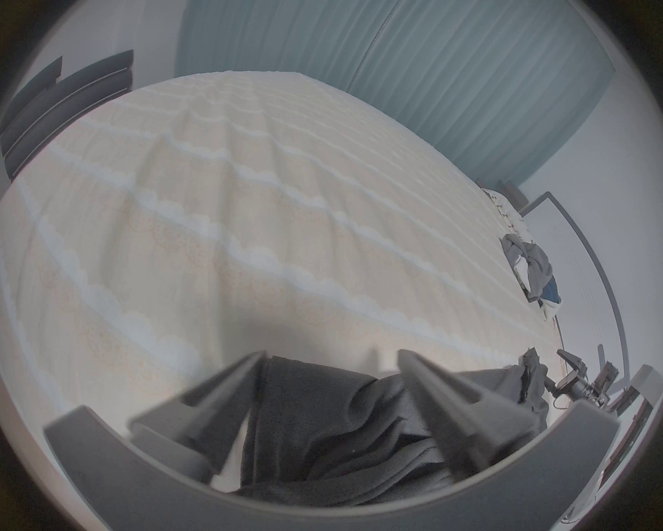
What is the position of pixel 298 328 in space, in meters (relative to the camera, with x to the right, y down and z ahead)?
(-0.020, 0.038, 0.103)

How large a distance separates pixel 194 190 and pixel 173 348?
0.116 metres

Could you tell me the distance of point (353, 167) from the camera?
23.4 cm

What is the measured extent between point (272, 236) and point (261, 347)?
0.076m

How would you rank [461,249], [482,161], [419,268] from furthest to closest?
[482,161]
[461,249]
[419,268]

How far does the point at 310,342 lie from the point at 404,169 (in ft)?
1.227

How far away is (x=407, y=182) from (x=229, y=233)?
0.307m

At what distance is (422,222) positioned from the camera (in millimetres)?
238

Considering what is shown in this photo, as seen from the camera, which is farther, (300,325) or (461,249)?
(461,249)

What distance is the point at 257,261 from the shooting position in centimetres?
11.3

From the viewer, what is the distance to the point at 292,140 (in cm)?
20.8

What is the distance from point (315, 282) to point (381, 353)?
6.8 cm

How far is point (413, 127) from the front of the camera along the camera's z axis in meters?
1.086

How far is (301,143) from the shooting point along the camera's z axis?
213 mm

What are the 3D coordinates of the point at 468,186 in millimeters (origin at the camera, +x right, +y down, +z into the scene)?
(655, -381, 685)

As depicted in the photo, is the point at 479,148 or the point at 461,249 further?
the point at 479,148

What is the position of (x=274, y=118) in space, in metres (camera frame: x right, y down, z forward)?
(-0.090, -0.232, 0.227)

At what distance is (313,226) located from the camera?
0.147 meters

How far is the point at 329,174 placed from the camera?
0.649ft

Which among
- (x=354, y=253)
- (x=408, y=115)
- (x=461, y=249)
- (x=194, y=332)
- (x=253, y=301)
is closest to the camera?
(x=194, y=332)

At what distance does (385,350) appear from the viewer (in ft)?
0.390

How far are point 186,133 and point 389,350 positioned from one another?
11.81 inches
